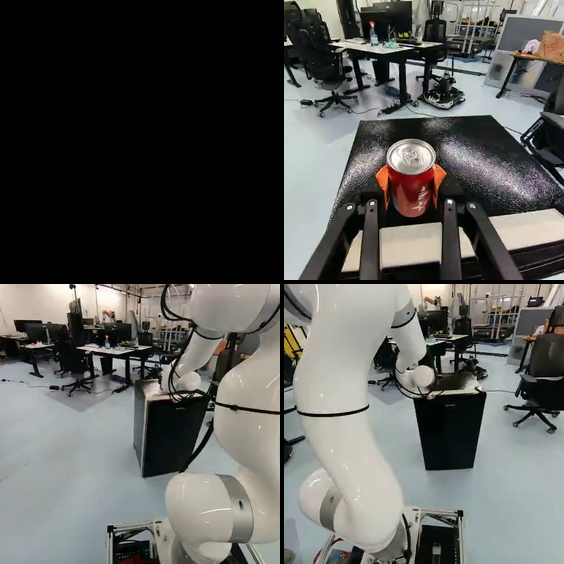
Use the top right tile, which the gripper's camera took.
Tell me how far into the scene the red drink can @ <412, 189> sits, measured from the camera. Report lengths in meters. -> 0.153 meters.
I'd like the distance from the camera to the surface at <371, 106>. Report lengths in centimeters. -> 224.4 centimeters.
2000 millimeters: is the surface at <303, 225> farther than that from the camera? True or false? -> False.
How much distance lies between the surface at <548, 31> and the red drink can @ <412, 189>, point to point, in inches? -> 109.7 inches.
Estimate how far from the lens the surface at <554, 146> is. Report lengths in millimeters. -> 1034 millimeters.
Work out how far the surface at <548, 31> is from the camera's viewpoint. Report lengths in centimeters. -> 190.8 centimeters.
